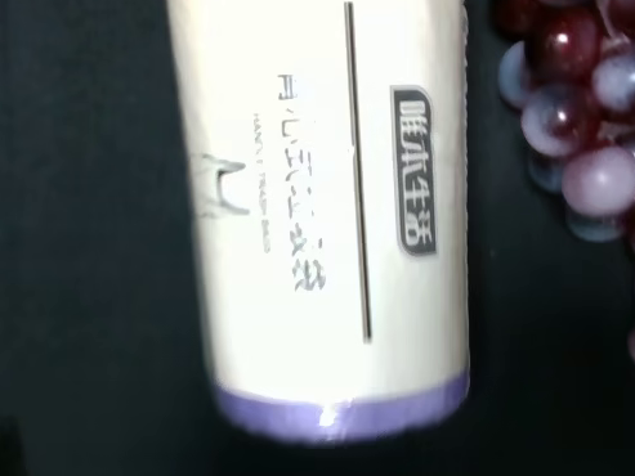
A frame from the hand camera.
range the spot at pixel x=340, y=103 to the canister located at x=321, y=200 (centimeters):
1.9
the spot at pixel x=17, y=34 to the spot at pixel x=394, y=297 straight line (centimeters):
11.9
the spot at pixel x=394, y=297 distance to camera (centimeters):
16.3
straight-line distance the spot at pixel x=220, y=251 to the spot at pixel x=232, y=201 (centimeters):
1.2
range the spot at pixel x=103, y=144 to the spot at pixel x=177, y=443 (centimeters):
8.6
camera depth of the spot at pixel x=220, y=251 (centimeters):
16.8
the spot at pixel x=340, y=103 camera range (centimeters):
15.5
